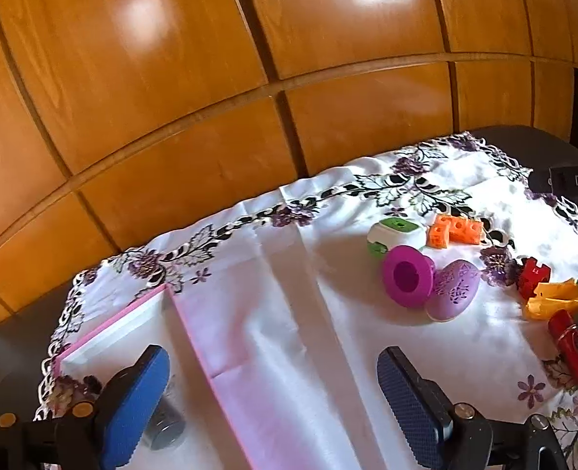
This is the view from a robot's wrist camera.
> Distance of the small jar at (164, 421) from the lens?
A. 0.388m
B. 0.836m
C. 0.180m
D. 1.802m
C. 0.180m
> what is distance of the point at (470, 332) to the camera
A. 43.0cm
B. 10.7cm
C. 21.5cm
C. 21.5cm
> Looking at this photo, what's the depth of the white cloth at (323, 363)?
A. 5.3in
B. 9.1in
B. 9.1in
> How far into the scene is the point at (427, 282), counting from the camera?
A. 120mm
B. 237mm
B. 237mm
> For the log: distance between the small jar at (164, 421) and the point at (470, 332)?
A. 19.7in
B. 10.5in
B. 10.5in
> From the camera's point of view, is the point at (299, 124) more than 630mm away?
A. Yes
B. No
B. No
